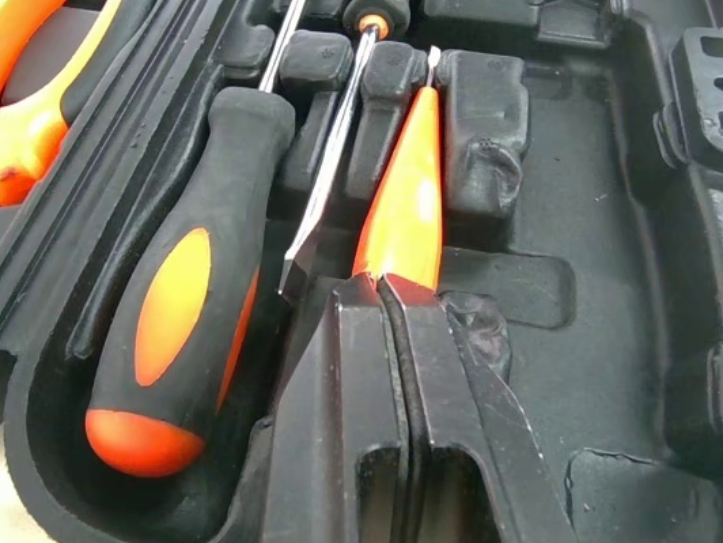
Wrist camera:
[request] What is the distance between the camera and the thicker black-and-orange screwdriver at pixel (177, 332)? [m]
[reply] 0.094 meters
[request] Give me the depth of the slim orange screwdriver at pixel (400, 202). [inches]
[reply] 4.6 inches
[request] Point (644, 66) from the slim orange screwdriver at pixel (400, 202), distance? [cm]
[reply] 8.5 centimeters
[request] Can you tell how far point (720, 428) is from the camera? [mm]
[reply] 99 millimeters
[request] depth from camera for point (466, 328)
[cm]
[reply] 10.5 centimeters
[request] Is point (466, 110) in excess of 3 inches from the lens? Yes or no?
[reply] Yes
